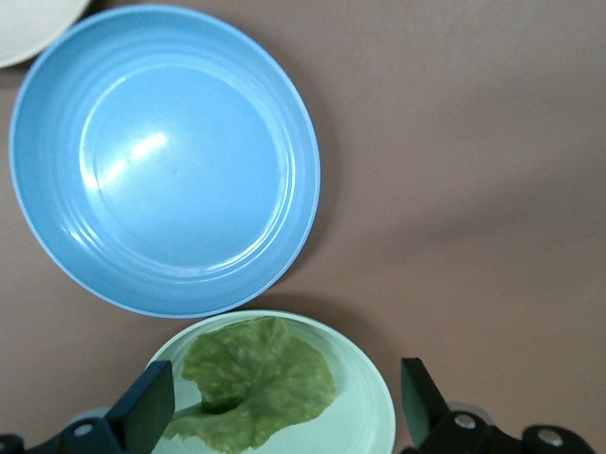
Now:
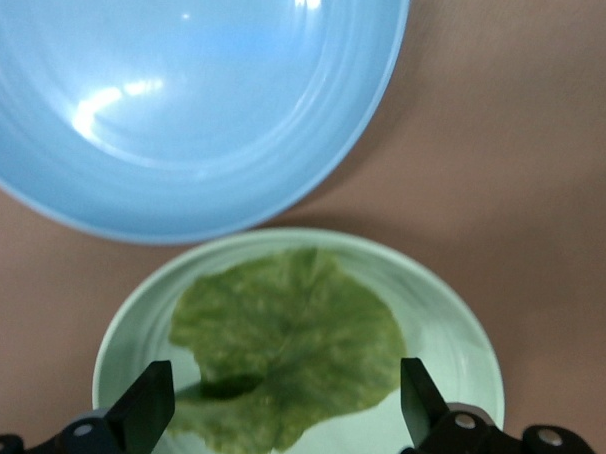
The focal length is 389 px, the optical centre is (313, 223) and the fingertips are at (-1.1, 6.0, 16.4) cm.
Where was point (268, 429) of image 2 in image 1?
[246, 433]
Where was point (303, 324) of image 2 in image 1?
[268, 364]
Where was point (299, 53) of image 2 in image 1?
[261, 202]
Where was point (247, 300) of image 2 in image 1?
[232, 348]
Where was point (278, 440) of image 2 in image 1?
[253, 440]
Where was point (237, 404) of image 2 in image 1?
[226, 417]
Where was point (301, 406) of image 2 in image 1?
[268, 417]
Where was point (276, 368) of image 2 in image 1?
[251, 392]
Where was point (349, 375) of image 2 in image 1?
[299, 396]
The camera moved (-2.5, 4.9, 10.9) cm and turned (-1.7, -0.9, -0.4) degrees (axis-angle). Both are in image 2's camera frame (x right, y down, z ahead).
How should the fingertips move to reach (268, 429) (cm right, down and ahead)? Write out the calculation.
Same point in image 1: (246, 433)
Lens distortion: small
With the camera's turn undone = (246, 433) rotated by (1.7, 0.9, 0.4) degrees = (252, 417)
Shift in x = 252 - 268 = -16 px
Pixels from centre = 252 - 313 = -61 px
Depth = (focal length · move right - pixels from centre · move ahead) / shift = (389 · (-2.5) - (-61) · 10.9) / (-16) = (-972.5 - (-664.9)) / (-16) = -307.6 / (-16) = 19.2 cm
Right of the camera = (x - centre x) · depth / focal length = (268 - 313) · 19.2 / 389 = -2.2 cm
Down from the camera = (y - centre y) · depth / focal length = (429 - 223) · 19.2 / 389 = 10.2 cm
From the fingertips = (right, down, depth) - fingertips = (-2.2, 10.2, 19.2) - (-1.1, 6.0, 16.4) = (-1.1, 4.2, 2.8) cm
Between the fingers? no
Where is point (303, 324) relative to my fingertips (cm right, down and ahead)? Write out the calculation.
Same point in image 1: (268, 364)
Lens distortion: small
With the camera's turn undone = (268, 364) rotated by (1.7, 0.9, 0.4) degrees = (274, 351)
Shift in x = 274 - 303 = -29 px
Pixels from centre = 274 - 313 = -39 px
Depth = (focal length · move right - pixels from centre · move ahead) / shift = (389 · (-2.5) - (-39) · 10.9) / (-29) = (-972.5 - (-425.1)) / (-29) = -547.4 / (-29) = 18.9 cm
Right of the camera = (x - centre x) · depth / focal length = (303 - 313) · 18.9 / 389 = -0.5 cm
Down from the camera = (y - centre y) · depth / focal length = (324 - 223) · 18.9 / 389 = 4.9 cm
From the fingertips = (right, down, depth) - fingertips = (-0.5, 4.9, 18.9) - (-1.1, 6.0, 16.4) = (0.6, -1.1, 2.5) cm
Between the fingers? no
